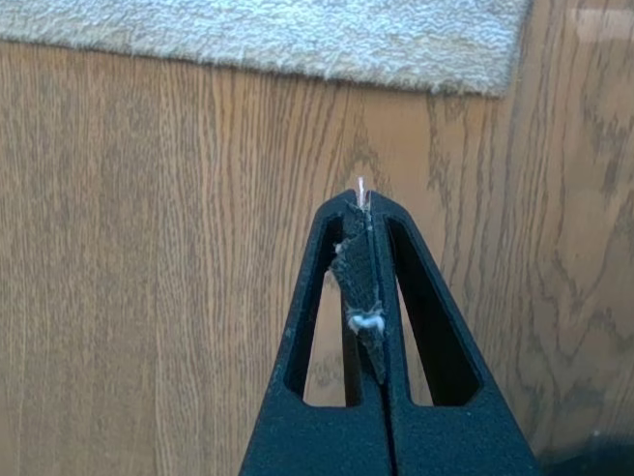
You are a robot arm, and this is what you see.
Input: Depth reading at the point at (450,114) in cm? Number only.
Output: 43.6
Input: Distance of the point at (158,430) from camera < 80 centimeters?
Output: Yes.
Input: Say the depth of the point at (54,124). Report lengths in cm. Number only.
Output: 44.1
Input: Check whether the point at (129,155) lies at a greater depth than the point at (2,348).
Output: No.
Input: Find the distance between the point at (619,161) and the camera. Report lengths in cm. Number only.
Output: 44.7
